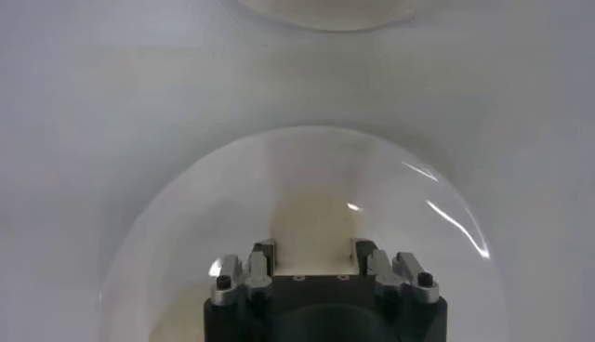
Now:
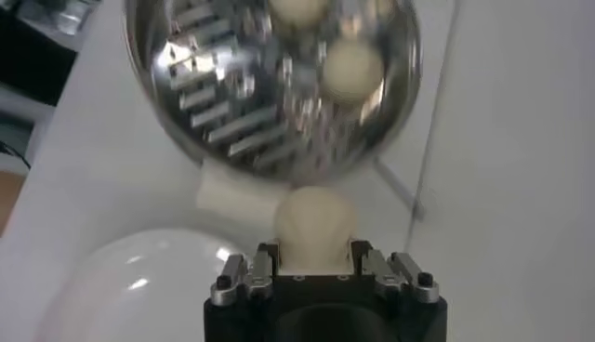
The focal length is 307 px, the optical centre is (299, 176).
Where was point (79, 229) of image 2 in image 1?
[101, 197]
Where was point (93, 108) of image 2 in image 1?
out of view
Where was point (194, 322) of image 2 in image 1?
hidden
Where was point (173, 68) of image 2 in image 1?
out of view
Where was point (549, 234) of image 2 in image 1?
out of view
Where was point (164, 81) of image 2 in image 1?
out of view
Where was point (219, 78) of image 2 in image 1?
out of view
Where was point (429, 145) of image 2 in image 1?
out of view
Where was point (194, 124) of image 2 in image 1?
out of view
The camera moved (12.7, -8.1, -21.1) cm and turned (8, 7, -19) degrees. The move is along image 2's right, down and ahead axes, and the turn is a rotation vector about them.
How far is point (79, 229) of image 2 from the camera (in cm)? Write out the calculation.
In image 1: (101, 197)
Lens distortion: small
Corrected for the turn = (101, 197) rotated by (-8, -7, 19) degrees = (40, 165)
Shift in y = 165 - 229 = -64 px
Pixels from centre = 165 - 176 = -11 px
Depth = (focal length · move down - pixels from centre · move ahead) / shift = (307 · (-8.1) - (-11) · (-21.1)) / (-64) = (-2486.7 - 232.1) / (-64) = -2718.8 / (-64) = 42.5 cm
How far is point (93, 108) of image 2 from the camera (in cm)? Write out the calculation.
In image 1: out of view, so can't triangulate
Depth ≈ 44.0 cm
